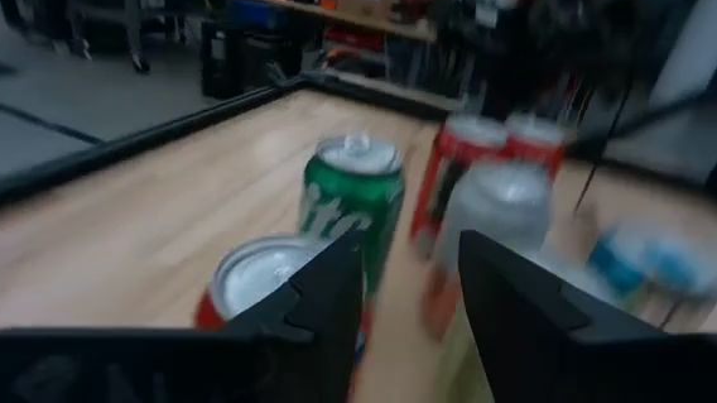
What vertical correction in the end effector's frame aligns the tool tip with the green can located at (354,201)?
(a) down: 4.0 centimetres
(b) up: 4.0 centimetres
a

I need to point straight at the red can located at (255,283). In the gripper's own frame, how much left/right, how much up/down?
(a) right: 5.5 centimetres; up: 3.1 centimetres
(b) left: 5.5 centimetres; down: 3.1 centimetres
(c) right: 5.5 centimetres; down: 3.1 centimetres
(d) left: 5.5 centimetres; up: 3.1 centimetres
b

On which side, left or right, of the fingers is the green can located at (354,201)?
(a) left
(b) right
a

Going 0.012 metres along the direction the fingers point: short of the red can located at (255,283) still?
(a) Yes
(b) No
a

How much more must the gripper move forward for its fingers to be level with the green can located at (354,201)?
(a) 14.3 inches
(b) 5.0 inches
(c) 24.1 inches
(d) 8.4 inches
b

